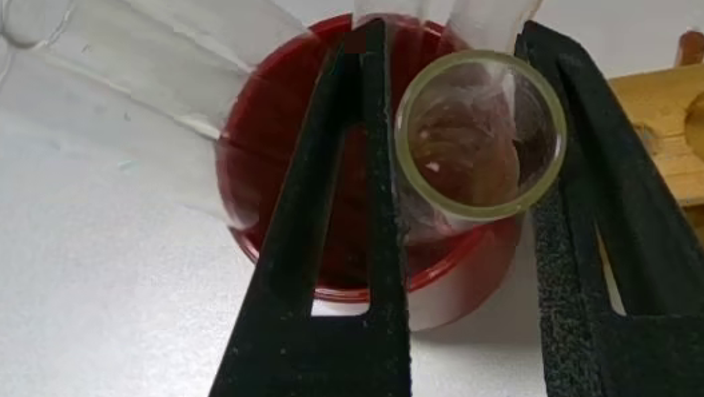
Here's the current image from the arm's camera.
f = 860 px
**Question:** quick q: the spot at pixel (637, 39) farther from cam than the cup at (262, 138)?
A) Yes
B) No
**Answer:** A

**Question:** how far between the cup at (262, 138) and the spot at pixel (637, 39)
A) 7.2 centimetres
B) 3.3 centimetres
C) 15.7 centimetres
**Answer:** C

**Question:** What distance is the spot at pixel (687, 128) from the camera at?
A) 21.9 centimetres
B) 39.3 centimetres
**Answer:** A

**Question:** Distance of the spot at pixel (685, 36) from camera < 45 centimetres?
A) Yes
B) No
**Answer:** A

